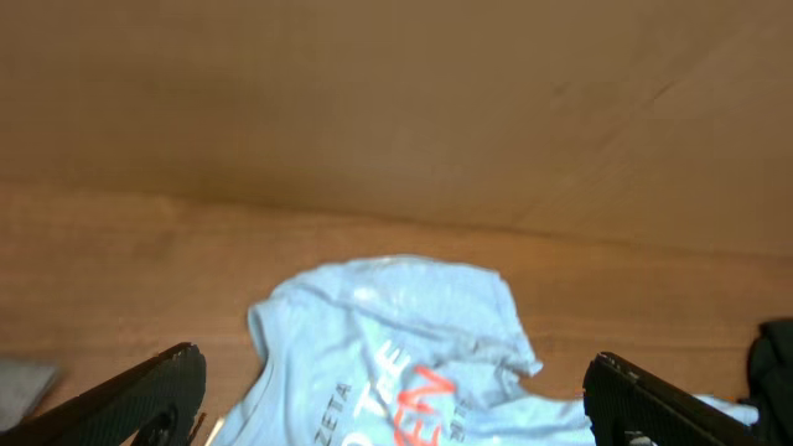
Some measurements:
The side of the image the grey garment located at (26,377) must move toward to reach the T-shirt located at (392,345) is the right.
Along the camera's depth axis, the grey garment located at (26,377) relative to the T-shirt located at (392,345) is closer.
